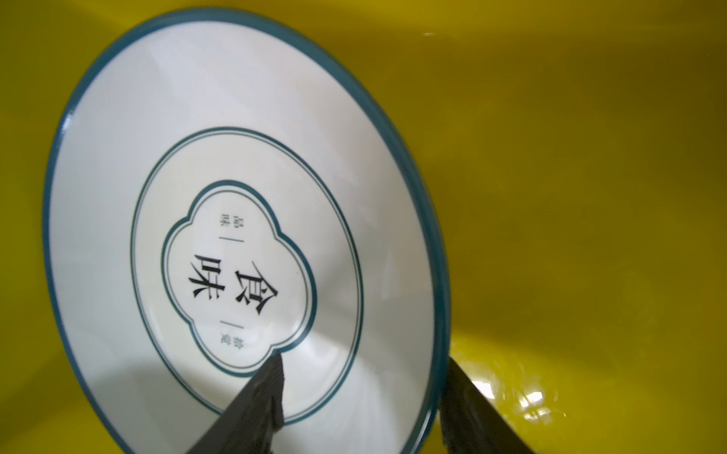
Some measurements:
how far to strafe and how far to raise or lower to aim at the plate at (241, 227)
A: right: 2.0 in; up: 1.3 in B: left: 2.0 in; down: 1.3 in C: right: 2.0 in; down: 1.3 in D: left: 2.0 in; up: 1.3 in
D: left: 2.0 in; up: 1.3 in
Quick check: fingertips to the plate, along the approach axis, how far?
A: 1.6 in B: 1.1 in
A: 1.6 in
